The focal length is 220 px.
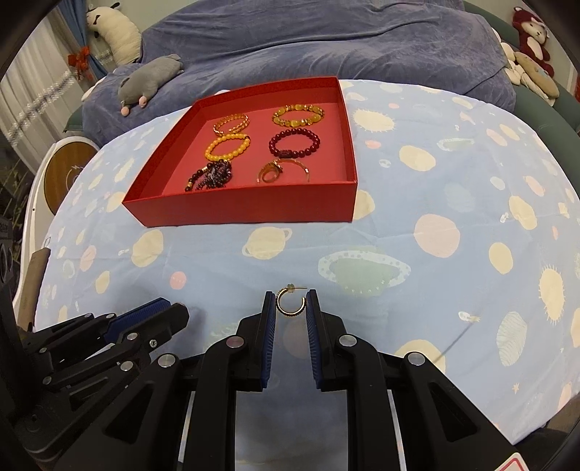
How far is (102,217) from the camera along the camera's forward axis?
28.1 cm

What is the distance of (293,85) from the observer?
0.950ft

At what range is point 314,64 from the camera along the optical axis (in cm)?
63.9

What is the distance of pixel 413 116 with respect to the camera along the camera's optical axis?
0.270 metres

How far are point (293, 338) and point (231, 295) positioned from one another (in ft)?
0.208

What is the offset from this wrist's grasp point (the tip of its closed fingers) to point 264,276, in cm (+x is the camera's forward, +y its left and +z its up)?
(5.4, 2.3, 0.9)

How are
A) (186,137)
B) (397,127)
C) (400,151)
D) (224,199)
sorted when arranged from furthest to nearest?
(186,137)
(397,127)
(400,151)
(224,199)

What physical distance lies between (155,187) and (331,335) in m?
0.280

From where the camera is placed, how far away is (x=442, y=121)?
10.16 inches

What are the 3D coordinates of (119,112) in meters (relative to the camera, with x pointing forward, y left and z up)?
(0.773, 0.910, 0.695)

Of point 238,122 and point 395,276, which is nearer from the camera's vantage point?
point 395,276

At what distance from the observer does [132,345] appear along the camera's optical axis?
3.20 inches

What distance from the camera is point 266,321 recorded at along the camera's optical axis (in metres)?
0.094

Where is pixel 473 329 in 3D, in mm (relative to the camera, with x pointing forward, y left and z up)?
(126, -146, -68)

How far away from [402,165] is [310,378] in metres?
0.229

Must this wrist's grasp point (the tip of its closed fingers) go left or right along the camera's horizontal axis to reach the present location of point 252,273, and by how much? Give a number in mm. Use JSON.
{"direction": "left", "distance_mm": 34}

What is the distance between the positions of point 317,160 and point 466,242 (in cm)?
18.1

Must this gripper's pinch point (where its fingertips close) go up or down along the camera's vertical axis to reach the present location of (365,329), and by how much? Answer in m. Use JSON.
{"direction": "down", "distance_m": 0.026}

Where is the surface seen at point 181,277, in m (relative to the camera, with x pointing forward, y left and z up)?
(0.197, 0.106, -0.032)

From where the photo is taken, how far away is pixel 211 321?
0.562 feet

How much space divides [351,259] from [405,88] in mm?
401

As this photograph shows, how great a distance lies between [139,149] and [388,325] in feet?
1.762

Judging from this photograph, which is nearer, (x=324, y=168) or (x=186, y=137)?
(x=324, y=168)

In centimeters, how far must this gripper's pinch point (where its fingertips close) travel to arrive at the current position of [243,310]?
6.1

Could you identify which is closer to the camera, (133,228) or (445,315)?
(445,315)

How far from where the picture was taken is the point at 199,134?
331 millimetres

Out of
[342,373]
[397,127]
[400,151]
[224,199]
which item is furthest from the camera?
[397,127]
